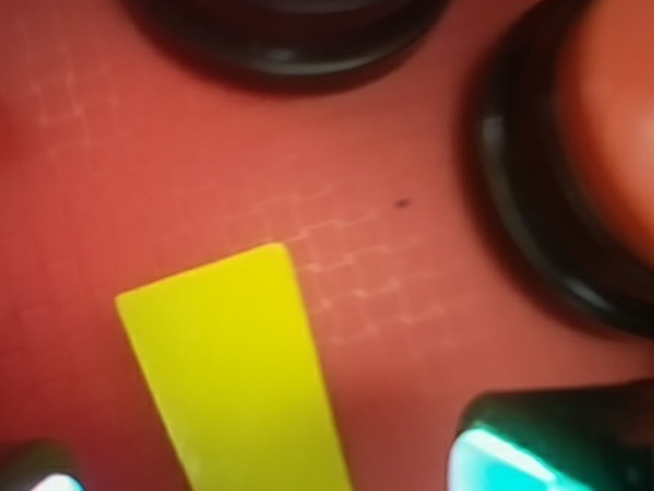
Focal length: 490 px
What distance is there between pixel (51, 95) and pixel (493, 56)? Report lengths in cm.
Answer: 10.1cm
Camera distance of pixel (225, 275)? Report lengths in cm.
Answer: 8.1cm
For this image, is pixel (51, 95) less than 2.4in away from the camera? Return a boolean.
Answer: false
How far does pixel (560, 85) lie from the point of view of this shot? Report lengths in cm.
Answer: 9.8cm
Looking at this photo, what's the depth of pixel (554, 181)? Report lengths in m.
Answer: 0.101m
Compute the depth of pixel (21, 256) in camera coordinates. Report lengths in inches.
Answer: 3.9in
